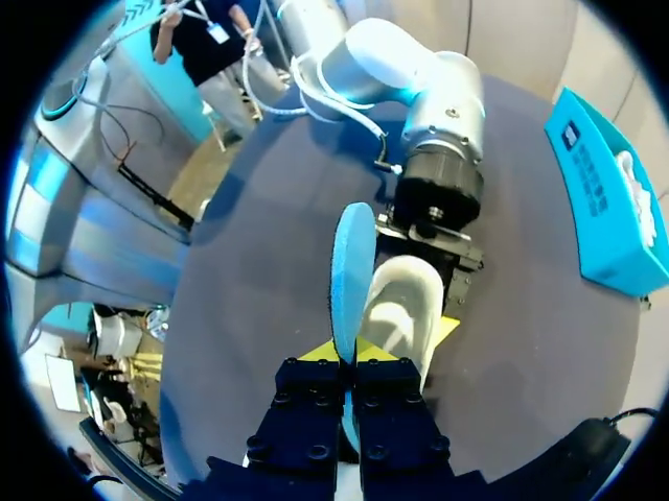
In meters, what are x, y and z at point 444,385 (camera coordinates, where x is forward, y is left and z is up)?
(0.199, -0.107, -0.144)

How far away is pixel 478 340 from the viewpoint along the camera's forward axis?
0.684 ft

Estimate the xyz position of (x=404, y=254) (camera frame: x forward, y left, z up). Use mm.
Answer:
(253, -64, 3)

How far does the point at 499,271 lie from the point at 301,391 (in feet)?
0.852

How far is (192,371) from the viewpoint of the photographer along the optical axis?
0.240 meters

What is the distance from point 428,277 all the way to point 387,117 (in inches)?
13.34

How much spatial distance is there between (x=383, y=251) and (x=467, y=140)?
158 millimetres

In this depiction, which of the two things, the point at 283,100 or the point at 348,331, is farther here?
the point at 283,100

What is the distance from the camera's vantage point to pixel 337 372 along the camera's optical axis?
82 mm

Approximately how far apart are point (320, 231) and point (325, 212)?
2.8cm

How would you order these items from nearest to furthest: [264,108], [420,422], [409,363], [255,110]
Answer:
[420,422] < [409,363] < [264,108] < [255,110]

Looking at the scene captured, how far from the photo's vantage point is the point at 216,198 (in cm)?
33.3

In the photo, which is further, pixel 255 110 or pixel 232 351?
pixel 255 110

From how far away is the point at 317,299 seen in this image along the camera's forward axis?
252 millimetres

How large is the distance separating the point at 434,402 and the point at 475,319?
10.6 cm

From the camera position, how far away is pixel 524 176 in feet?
0.861

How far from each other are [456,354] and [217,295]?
1.047 feet

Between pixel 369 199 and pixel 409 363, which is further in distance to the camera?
pixel 369 199

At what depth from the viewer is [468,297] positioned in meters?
0.226

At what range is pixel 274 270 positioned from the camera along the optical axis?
0.890 ft

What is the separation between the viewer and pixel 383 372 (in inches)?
3.18

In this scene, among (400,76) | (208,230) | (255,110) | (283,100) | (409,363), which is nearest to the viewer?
(409,363)

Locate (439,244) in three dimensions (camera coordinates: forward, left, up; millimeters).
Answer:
(187, -81, 11)
